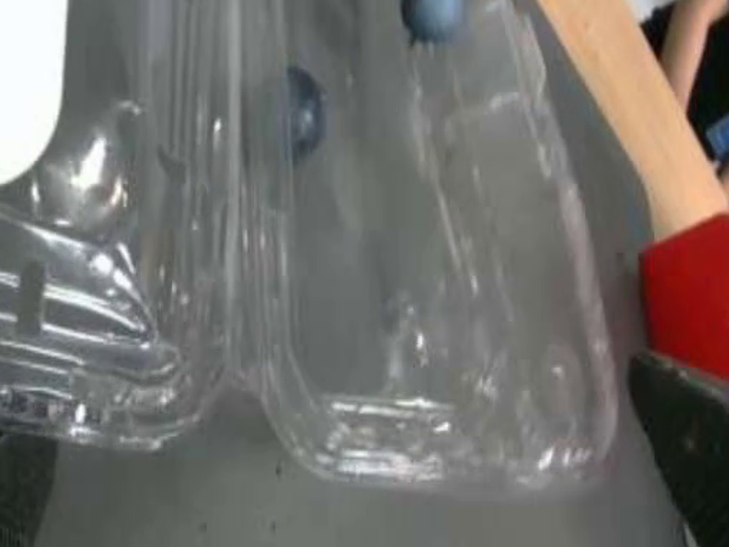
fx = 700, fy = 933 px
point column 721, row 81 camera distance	72 in
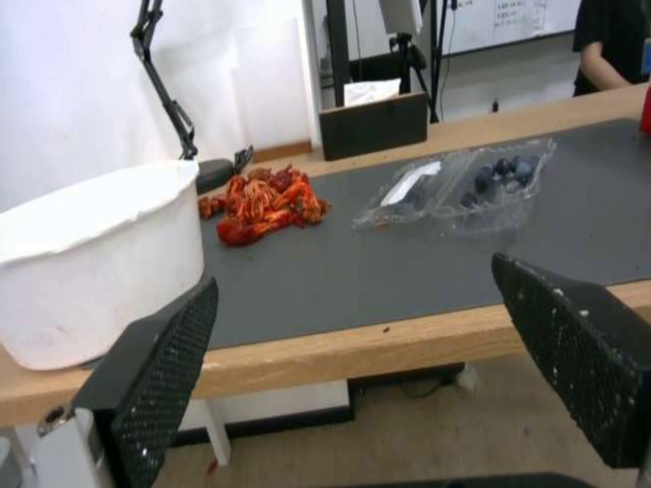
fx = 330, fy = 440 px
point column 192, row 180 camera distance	13 in
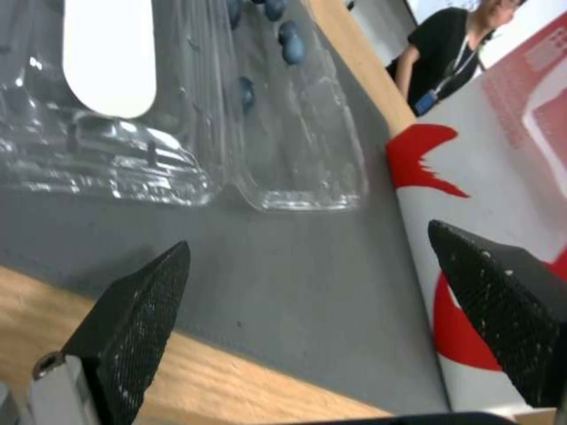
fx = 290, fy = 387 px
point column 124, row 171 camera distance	5 in
